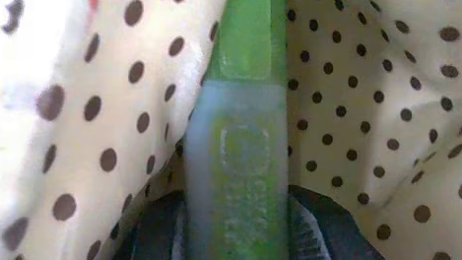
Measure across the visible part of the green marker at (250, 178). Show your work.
Real span ≈ 2.3 cm
Endpoints: (187, 179), (287, 178)
Apparent span = √((287 − 187)² + (179 − 178)²) = 100 px
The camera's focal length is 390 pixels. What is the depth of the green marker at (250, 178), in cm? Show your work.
Distance = focal length × real span ÷ apparent span = 390 × 2.3 ÷ 100 = 9.0 cm
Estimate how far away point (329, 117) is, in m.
0.111
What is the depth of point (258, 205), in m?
0.088
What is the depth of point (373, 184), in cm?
10.3
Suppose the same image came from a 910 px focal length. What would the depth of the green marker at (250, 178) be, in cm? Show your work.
Distance = focal length × real span ÷ apparent span = 910 × 2.3 ÷ 100 = 20.9 cm
